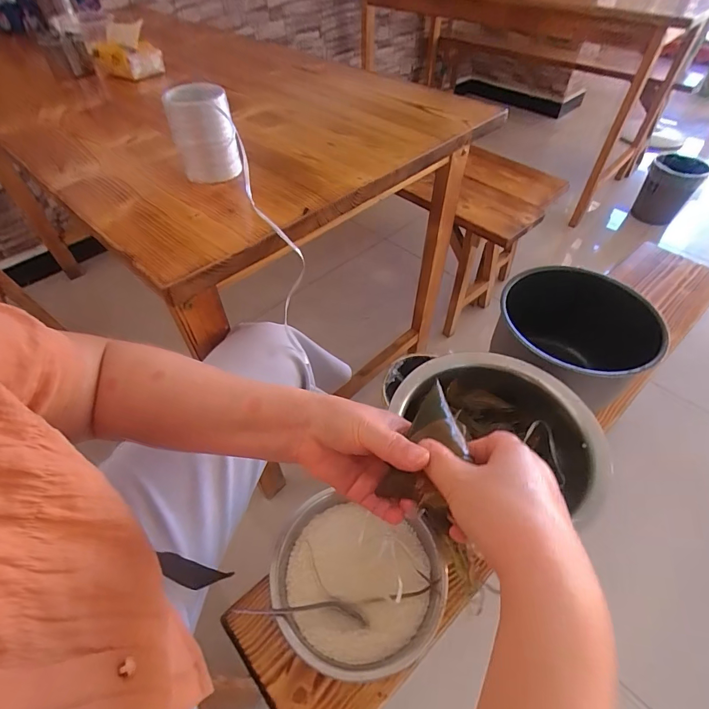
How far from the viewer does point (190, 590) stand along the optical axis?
426 millimetres

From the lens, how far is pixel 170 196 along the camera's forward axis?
1.757ft

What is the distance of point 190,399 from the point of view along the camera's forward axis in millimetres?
329

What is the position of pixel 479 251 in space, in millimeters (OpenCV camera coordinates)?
(335, -276, 1064)

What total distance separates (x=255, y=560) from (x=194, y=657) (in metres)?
0.689

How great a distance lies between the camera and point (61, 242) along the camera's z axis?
164.0cm

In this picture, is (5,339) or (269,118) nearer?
(5,339)

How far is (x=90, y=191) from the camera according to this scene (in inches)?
21.34

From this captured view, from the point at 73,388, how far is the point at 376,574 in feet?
1.242

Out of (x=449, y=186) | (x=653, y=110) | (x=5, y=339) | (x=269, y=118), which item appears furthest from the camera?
(x=653, y=110)

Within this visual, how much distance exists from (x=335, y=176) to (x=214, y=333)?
28.2 cm

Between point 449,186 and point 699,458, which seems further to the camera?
point 699,458

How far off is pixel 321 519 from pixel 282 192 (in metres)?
0.434

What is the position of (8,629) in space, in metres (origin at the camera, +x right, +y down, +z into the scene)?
(-0.181, 0.144, 0.208)

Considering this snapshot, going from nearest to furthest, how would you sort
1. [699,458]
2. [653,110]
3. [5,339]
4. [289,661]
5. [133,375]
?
[5,339]
[133,375]
[289,661]
[699,458]
[653,110]

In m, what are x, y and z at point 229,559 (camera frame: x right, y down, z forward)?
(-0.301, 0.494, 0.958)

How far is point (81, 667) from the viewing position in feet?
0.758

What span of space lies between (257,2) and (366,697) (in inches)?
99.36

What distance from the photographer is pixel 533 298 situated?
2.356 ft

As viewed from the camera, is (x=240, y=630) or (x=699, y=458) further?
(x=699, y=458)

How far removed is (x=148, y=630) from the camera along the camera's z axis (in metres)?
0.272

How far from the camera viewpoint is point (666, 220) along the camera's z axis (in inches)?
62.00

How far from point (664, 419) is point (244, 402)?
4.251 feet
